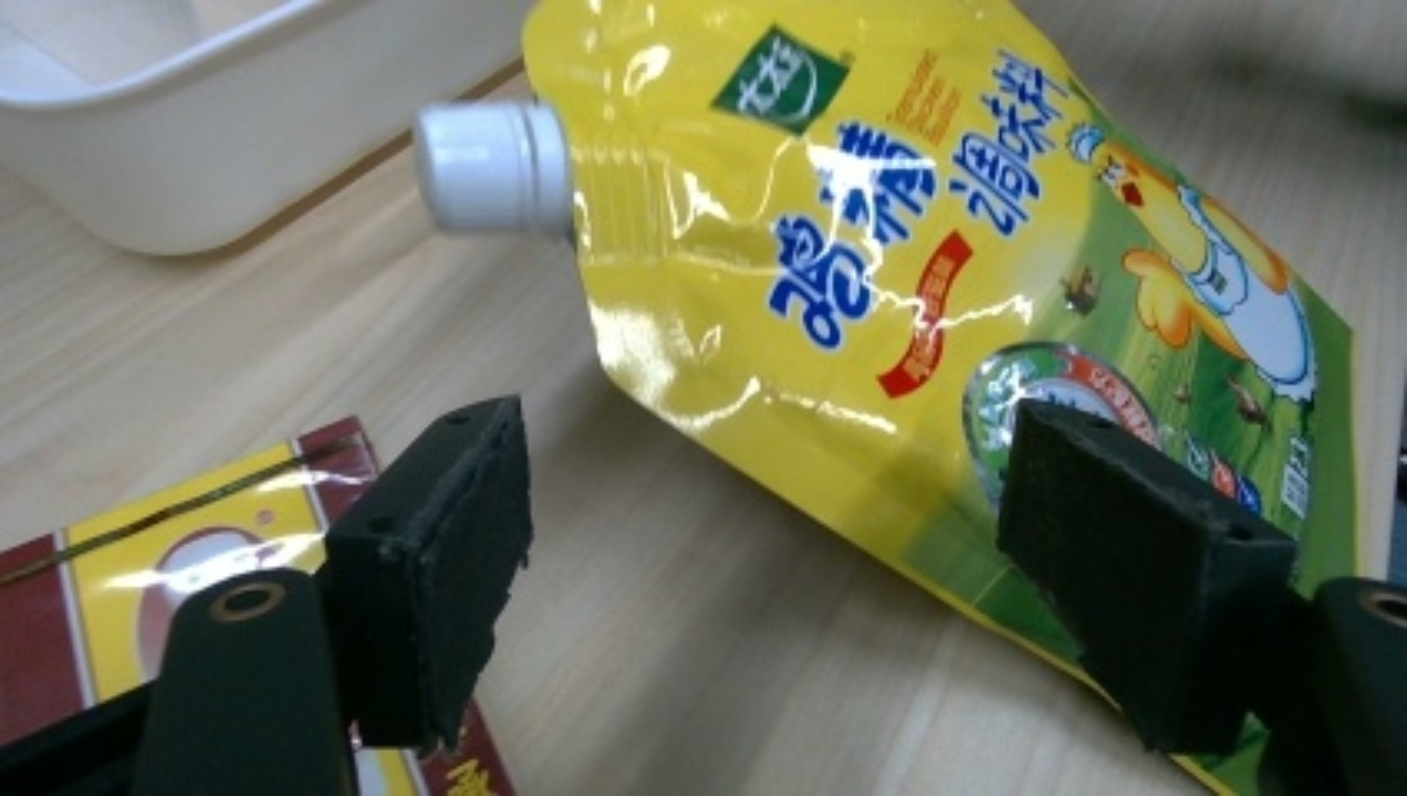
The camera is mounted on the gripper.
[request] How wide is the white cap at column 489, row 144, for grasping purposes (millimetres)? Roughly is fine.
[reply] 22 millimetres.
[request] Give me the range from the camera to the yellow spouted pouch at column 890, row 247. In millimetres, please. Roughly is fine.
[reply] 135 millimetres.
